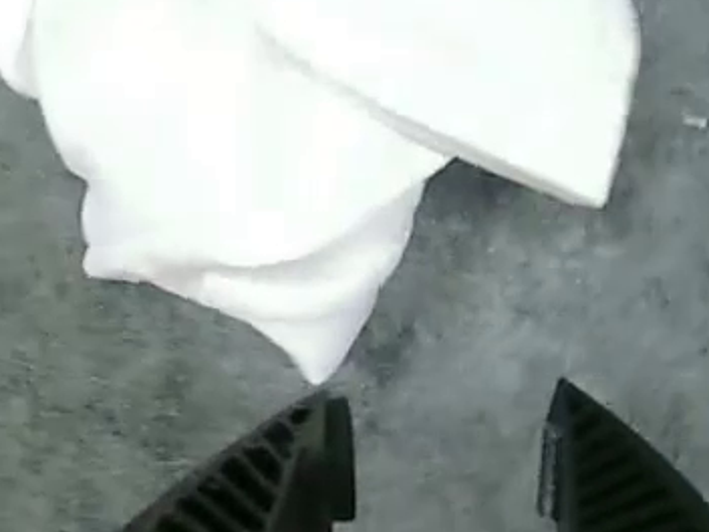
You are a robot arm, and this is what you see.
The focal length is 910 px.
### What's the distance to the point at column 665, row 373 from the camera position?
0.167 meters

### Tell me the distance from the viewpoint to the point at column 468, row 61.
0.128 meters

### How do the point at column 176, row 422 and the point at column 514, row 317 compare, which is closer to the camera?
the point at column 514, row 317

